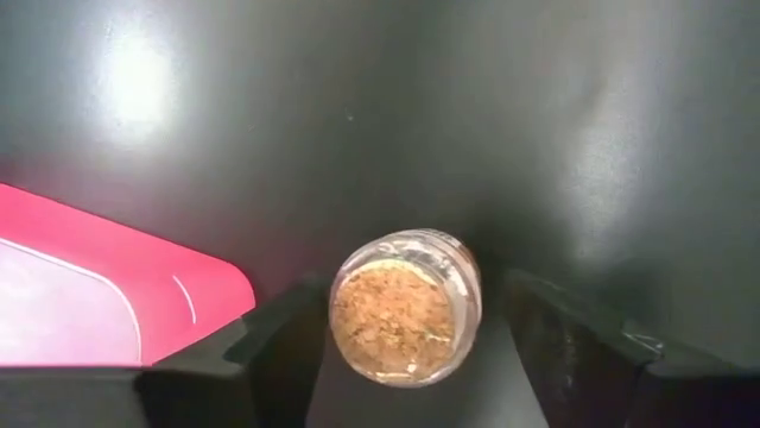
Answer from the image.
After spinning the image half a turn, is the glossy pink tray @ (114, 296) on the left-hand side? No
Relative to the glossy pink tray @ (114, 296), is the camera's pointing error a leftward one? No
